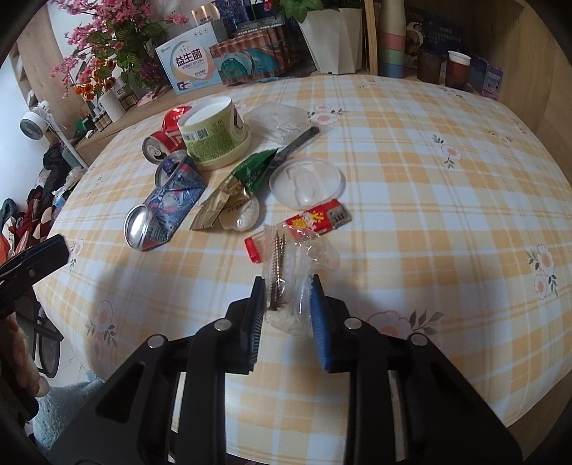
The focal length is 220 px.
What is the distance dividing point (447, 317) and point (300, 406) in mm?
117

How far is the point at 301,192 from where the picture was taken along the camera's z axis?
199mm

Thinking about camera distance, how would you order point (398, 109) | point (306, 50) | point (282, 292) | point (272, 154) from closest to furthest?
1. point (282, 292)
2. point (272, 154)
3. point (398, 109)
4. point (306, 50)

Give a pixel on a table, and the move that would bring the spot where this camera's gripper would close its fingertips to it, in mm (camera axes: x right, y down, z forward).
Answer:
(412, 150), offset (144, -128, 85)

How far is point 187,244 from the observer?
0.20 metres

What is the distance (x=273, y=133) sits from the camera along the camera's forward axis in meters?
0.26

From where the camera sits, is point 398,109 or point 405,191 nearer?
point 405,191

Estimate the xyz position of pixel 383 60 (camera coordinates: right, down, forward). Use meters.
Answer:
(0.236, -0.410, 0.382)

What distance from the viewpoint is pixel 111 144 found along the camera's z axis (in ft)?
1.57

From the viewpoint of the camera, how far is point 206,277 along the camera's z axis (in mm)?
171

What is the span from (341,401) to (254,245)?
132 mm

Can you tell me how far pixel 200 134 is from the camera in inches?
8.38

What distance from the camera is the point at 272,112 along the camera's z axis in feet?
0.88

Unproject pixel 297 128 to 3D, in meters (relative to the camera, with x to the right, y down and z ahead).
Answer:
(0.014, -0.124, 0.253)

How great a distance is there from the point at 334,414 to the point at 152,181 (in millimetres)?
343

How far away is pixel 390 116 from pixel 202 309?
0.33 metres

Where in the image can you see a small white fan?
(34,121)

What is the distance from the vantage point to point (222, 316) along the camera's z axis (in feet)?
0.49

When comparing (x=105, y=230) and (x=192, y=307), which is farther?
(x=105, y=230)
